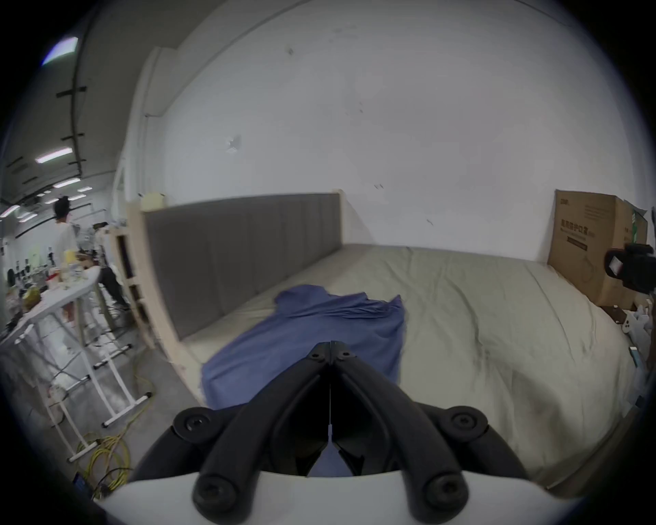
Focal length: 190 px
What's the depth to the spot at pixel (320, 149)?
Around 127.4 cm
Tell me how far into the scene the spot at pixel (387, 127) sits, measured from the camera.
Around 103.3 cm
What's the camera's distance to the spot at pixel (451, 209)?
Around 102.7 cm
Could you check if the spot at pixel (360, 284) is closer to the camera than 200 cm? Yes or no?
Yes
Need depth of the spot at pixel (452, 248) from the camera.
Around 109.1 cm
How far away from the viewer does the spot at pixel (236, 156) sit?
Around 163.1 cm
